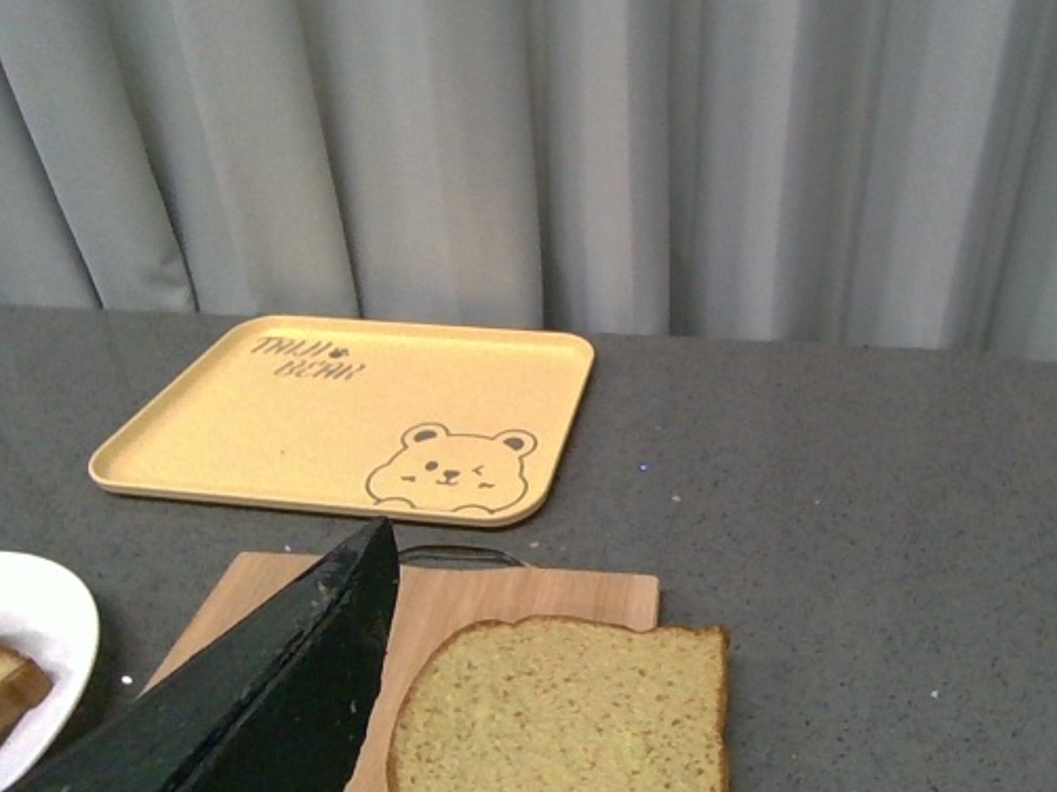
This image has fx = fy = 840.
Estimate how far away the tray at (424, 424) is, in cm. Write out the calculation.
Physical size: about 31.0 cm
Edges: (145, 405), (568, 433)
Size in pixels = sqrt((568 - 145)^2 + (433 - 405)^2) = 424 px
Depth = focal length * physical size / size in pixels = 840 * 31.0 / 424 = 61.4 cm
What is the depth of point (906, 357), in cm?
70.0
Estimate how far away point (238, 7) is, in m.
0.58
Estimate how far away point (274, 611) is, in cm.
8.0
